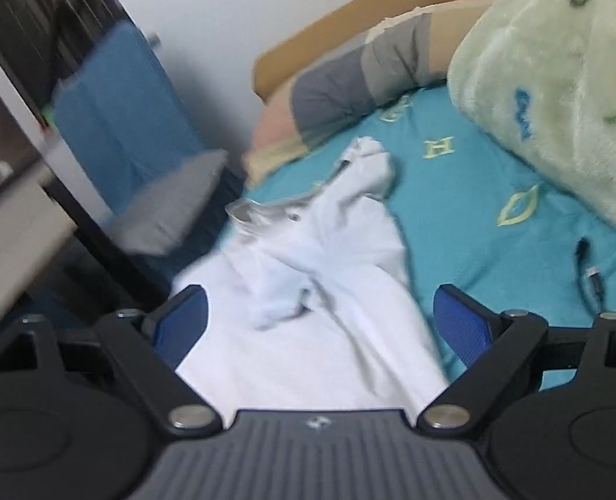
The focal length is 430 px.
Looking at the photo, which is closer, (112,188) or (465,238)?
(465,238)

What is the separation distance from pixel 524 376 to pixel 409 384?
0.243 m

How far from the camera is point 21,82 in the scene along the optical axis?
167.0 cm

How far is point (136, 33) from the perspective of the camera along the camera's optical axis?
3.653ft

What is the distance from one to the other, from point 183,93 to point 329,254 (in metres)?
1.175

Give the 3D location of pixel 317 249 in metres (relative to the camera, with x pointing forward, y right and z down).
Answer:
(0.518, 0.011, -0.001)

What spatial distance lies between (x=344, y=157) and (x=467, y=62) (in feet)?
0.727

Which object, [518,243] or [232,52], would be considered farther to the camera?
[232,52]

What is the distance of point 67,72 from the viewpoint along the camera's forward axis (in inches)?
62.05

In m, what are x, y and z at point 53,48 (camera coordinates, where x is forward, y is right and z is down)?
(1.499, -1.128, -0.827)

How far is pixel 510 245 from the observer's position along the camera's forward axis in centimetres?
37.7

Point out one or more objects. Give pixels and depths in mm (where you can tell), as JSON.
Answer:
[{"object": "tan headboard", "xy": [396, 7]}, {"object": "collar", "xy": [266, 214], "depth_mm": 682}, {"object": "striped pillow", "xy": [360, 82], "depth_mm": 776}, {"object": "shirt", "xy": [331, 293], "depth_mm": 446}, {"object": "blue-covered chair", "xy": [131, 140], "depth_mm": 1367}, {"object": "black cable", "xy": [595, 284]}]

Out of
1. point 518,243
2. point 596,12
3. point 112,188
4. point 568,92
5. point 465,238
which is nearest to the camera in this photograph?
point 596,12

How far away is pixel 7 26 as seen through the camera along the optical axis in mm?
1480

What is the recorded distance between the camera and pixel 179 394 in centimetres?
6.6

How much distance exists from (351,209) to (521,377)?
46.2 centimetres

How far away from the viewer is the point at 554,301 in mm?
310

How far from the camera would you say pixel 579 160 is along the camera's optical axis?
30.6 cm
